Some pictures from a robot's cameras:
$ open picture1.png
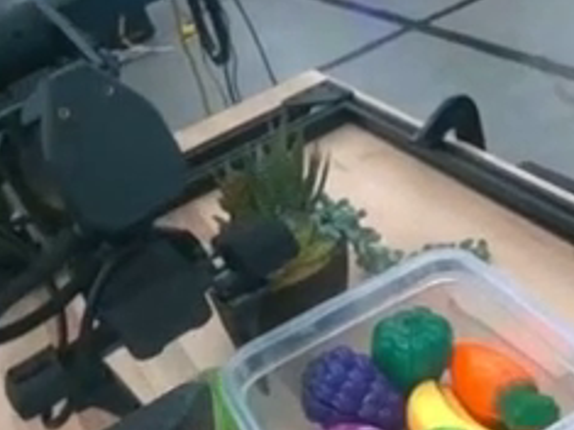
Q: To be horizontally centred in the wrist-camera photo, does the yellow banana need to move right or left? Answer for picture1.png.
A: left
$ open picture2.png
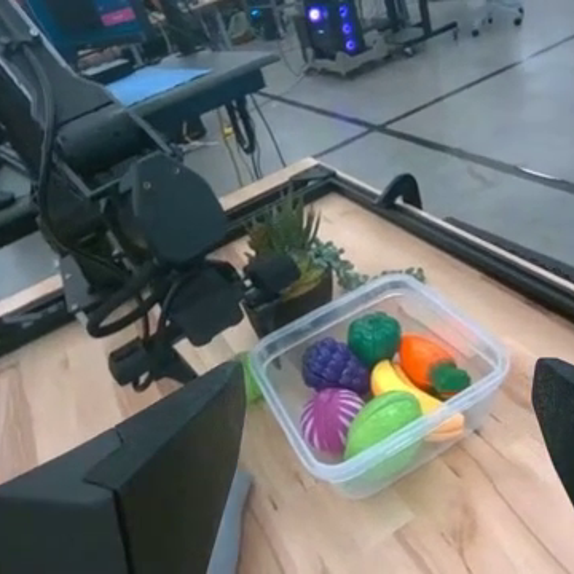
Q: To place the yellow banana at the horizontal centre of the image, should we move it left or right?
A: left
